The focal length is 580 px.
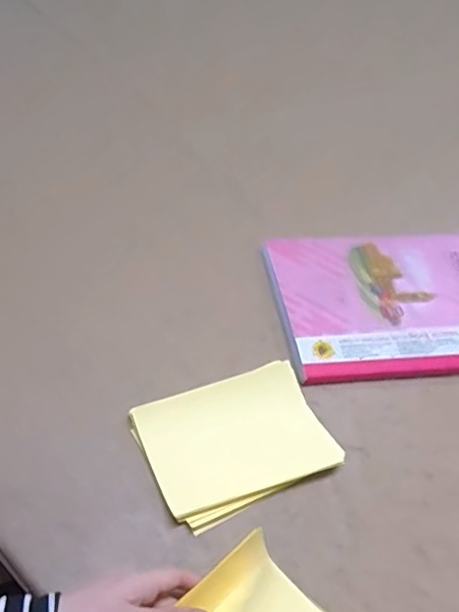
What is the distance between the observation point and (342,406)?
565 mm

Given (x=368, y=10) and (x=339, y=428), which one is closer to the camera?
(x=339, y=428)

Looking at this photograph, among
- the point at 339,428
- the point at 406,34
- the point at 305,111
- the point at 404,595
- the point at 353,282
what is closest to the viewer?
the point at 404,595

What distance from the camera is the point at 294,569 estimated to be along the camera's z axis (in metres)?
0.46

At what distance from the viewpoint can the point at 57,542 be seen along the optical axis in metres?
0.42

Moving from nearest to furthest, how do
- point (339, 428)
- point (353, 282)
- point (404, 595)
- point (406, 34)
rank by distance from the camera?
point (404, 595), point (339, 428), point (353, 282), point (406, 34)

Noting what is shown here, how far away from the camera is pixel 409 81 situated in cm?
86.2

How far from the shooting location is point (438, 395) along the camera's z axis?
593 millimetres

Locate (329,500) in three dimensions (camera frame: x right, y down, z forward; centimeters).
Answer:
(8.8, 17.4, 51.0)

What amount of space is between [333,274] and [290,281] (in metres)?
0.05

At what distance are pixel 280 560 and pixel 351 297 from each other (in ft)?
0.93

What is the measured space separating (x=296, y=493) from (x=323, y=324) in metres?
0.18

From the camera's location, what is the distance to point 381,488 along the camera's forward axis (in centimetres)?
52.5

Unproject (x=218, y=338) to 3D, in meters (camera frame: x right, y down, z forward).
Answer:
(-0.013, 0.038, 0.600)

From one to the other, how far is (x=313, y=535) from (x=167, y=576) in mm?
150

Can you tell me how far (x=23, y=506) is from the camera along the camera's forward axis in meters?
0.43

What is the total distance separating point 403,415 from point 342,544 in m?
0.14

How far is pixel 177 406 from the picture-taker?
517mm

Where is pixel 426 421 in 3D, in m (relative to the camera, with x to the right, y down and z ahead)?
(0.180, 0.115, 0.575)

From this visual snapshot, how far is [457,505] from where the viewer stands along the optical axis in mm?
529

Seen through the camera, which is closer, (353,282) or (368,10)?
(353,282)

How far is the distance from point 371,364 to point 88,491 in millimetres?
296

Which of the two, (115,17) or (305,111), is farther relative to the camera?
(115,17)
